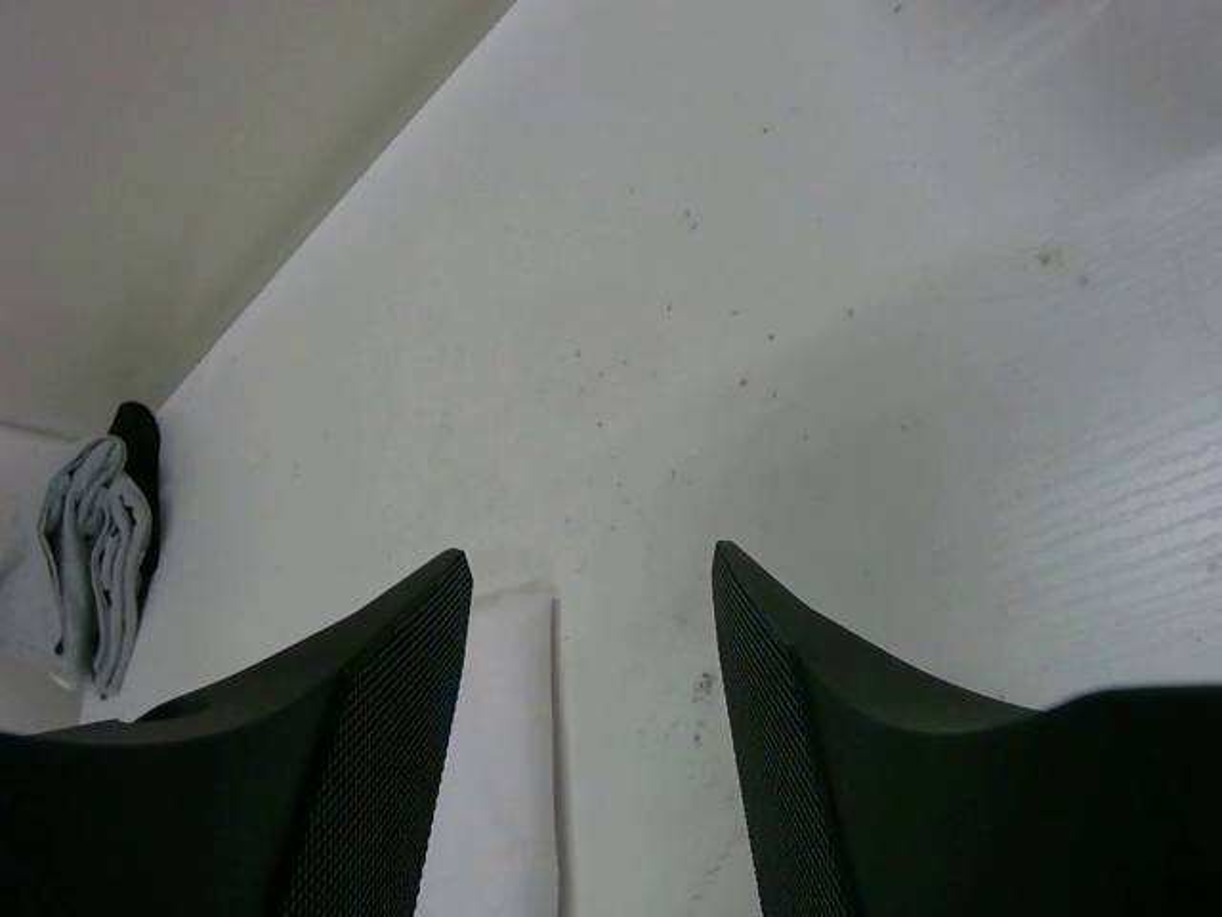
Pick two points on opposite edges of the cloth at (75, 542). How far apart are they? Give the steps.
True span ≈ 21.4 cm
Edges: (55, 679), (90, 441)
Apparent span = sqrt((90 - 55)^2 + (679 - 441)^2) = 241 px
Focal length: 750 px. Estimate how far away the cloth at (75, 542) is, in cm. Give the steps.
Depth = focal length * true span / apparent span = 750 * 21.4 / 241 = 66.6 cm
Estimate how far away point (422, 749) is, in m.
0.115
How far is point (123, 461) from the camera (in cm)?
66.8
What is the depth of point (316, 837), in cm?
7.6
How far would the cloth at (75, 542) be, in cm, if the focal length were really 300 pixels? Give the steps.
Depth = focal length * true span / apparent span = 300 * 21.4 / 241 = 26.6 cm
